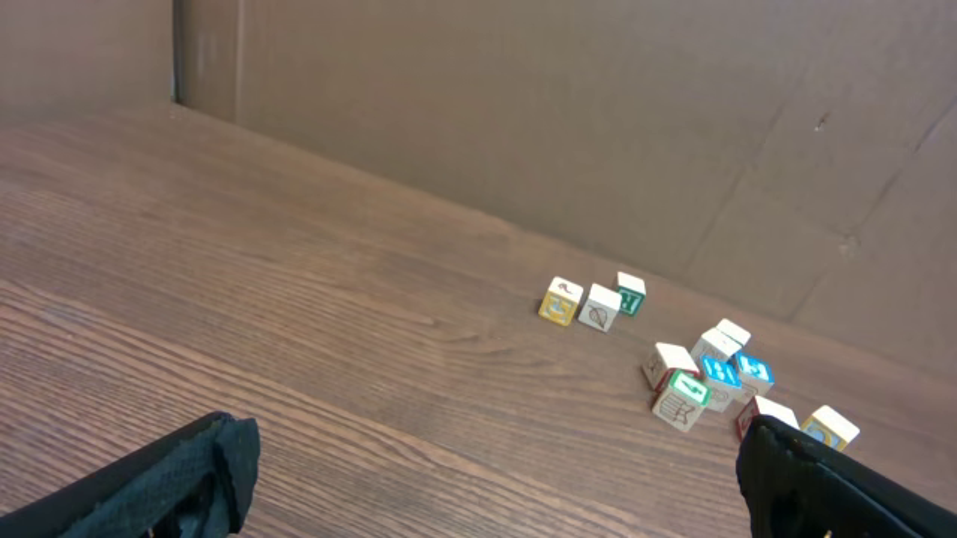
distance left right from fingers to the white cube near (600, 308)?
Right by 11.4 centimetres
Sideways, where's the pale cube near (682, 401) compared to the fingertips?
Right by 15.6 centimetres
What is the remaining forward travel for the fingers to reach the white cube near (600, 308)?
32.6 centimetres
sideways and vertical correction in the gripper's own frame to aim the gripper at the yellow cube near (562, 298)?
Right by 7.6 centimetres, down by 14.8 centimetres
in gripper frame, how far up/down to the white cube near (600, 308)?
Down by 16.2 centimetres
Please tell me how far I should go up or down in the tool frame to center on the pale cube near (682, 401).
Down by 18.1 centimetres
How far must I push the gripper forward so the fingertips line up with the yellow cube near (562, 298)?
32.1 centimetres
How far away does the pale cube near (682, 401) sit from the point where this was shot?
37.1 centimetres
